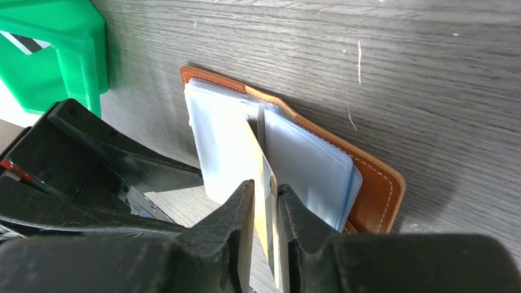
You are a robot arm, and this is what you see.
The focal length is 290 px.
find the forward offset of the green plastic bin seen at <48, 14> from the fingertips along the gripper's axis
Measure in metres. Roughly 0.142 metres.
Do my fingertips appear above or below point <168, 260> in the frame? Above.
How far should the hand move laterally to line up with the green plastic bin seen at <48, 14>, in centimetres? Left by 16.7 centimetres.
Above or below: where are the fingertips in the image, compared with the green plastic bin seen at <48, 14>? Below.
